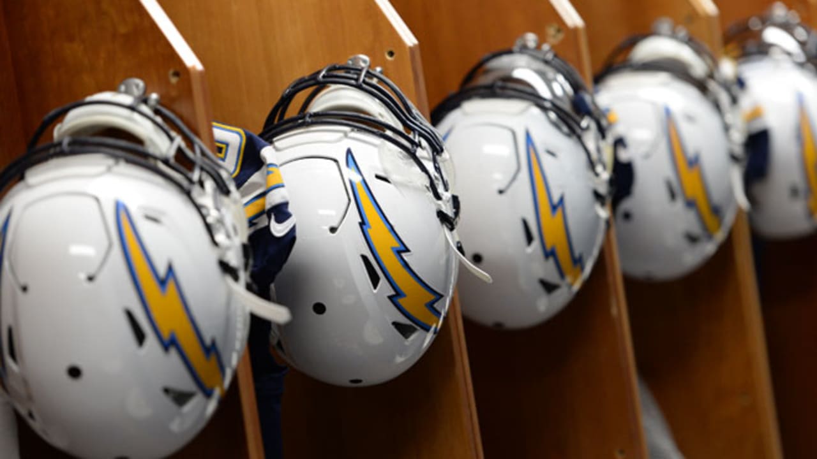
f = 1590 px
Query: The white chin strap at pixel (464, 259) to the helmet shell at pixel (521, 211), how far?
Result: roughly 0.22 m
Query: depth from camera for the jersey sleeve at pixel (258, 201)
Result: roughly 1.49 m
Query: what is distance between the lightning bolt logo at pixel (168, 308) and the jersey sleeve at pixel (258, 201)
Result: roughly 0.20 m
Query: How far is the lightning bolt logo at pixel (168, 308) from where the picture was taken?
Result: roughly 1.32 m
